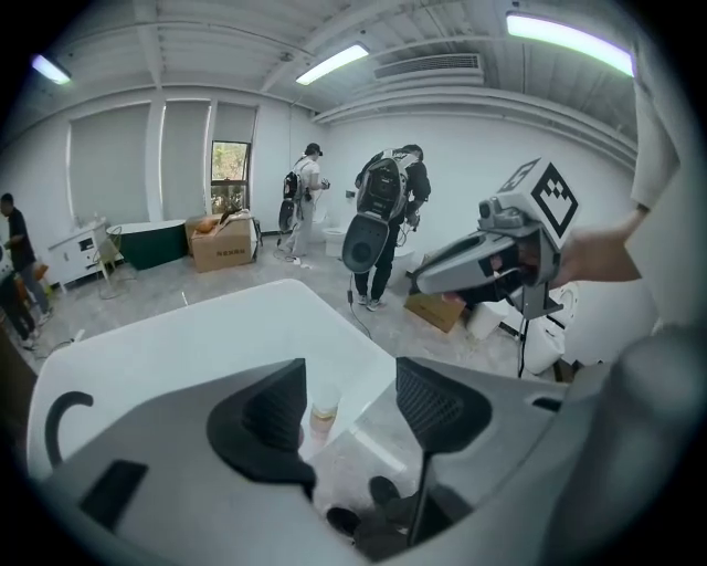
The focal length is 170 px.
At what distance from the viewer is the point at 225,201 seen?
2.791m

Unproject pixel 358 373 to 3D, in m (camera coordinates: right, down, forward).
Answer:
(0.024, 0.383, 0.631)

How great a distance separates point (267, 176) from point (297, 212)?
5.372 ft

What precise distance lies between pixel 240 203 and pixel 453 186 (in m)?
4.048

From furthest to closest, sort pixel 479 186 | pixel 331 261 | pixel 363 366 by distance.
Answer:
pixel 331 261
pixel 479 186
pixel 363 366

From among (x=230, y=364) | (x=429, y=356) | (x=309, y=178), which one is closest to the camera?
(x=230, y=364)

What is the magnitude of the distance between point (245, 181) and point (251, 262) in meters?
2.091

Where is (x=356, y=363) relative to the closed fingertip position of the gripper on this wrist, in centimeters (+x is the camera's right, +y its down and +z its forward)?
(0.7, 29.2, 53.9)

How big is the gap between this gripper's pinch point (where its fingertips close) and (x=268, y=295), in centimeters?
89.1

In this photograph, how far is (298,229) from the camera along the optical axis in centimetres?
255.4

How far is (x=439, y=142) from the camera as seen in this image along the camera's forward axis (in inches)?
73.92

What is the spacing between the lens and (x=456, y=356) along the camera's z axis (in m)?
1.380

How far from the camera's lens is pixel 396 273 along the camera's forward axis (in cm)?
244.1

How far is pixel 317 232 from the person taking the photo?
3.403 meters

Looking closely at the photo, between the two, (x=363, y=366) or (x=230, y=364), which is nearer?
(x=363, y=366)

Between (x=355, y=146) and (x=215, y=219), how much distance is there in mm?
2919

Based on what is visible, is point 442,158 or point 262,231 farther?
point 262,231

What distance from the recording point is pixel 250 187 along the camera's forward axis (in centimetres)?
292.1

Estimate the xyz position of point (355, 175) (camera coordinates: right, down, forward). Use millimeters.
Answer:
(50, -2140, 3076)

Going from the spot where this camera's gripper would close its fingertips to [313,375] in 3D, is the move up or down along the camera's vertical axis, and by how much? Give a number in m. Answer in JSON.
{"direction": "down", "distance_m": 0.475}

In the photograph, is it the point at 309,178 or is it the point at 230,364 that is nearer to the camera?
the point at 230,364

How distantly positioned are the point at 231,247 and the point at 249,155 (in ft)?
7.589

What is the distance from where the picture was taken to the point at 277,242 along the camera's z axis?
312.0 centimetres

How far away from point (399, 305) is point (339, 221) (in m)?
2.510

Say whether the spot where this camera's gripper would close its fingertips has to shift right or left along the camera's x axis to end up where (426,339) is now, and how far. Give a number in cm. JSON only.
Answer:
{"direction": "right", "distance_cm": 73.8}

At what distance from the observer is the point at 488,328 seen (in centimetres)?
153.1

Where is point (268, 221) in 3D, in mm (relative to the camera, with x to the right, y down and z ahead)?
(-1912, -1334, 3466)
